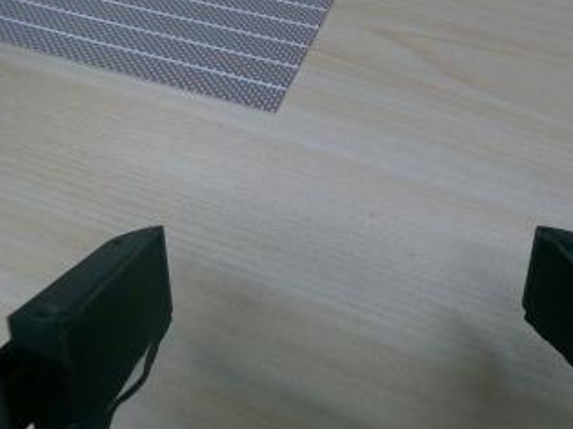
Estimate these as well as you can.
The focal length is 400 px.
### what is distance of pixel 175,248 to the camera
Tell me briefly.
Roughly 12.2 centimeters.

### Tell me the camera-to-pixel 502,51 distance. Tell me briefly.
15.8 centimeters, roughly.

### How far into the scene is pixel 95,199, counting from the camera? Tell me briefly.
Somewhere near 13.2 centimeters.

